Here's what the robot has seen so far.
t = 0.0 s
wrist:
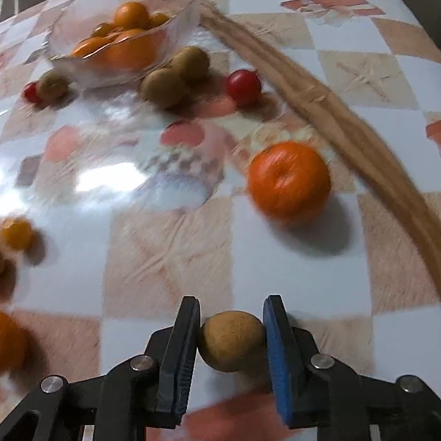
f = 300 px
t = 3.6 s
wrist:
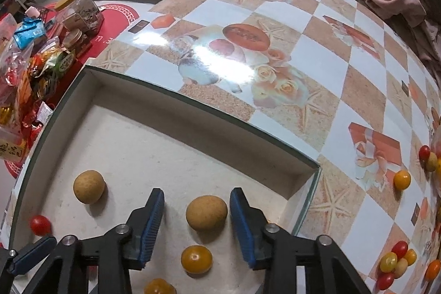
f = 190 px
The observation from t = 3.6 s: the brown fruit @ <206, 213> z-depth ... 10.5cm
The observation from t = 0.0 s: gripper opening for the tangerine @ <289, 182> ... 3.8cm
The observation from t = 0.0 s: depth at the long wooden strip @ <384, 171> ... 14.1cm
